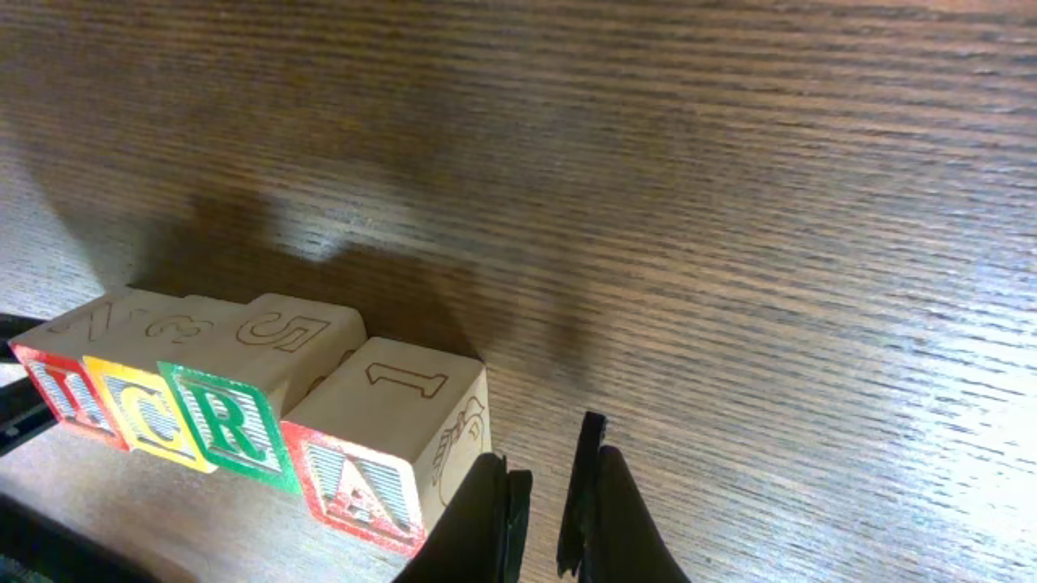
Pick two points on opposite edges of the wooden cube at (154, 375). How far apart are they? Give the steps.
Actual size ≈ 3.7 cm
Edge pixels: (142, 450), (167, 304)
Size in pixels = sqrt((167 - 142)^2 + (450 - 304)^2) = 148 px
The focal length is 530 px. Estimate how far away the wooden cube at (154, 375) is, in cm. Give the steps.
Distance = focal length * actual size / size in pixels = 530 * 3.7 / 148 = 13.2 cm
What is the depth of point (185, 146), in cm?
12.0
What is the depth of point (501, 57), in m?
0.083
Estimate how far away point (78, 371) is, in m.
0.125
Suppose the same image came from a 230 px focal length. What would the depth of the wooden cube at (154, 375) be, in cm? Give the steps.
Distance = focal length * actual size / size in pixels = 230 * 3.7 / 148 = 5.8 cm
